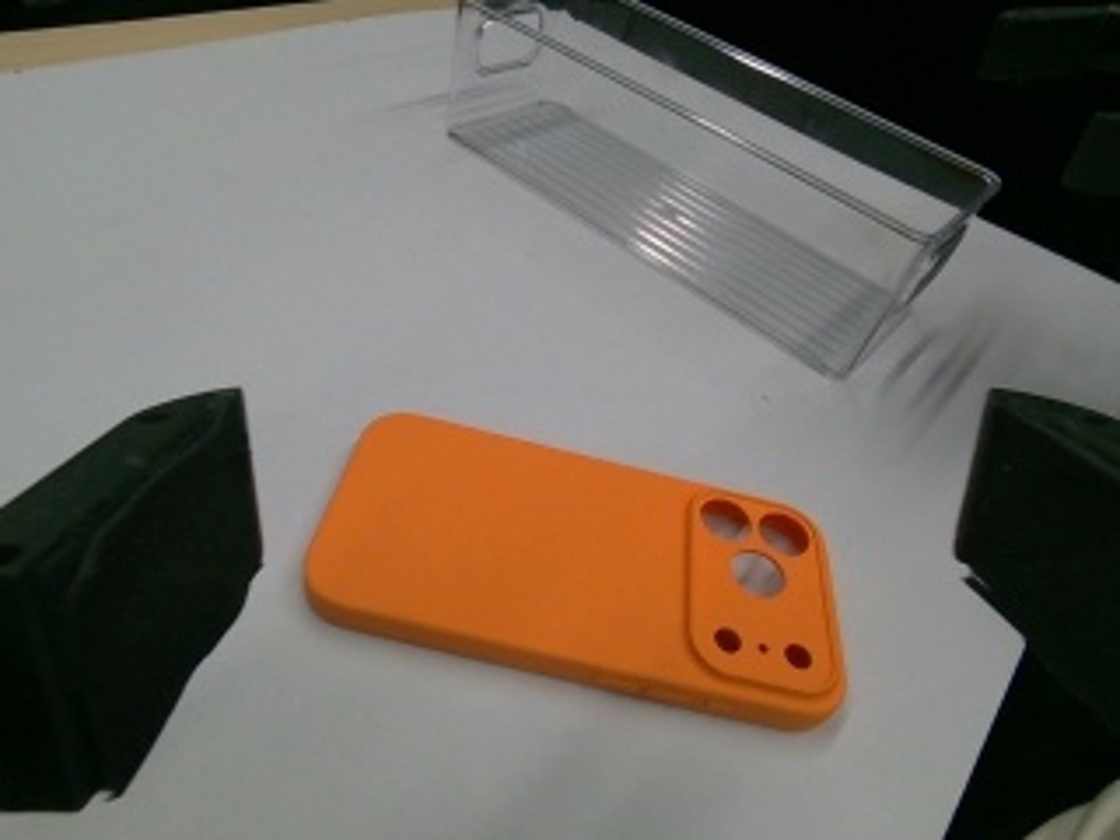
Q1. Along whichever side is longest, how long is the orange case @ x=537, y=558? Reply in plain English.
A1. The estimated length of the orange case @ x=537, y=558 is 151 millimeters.

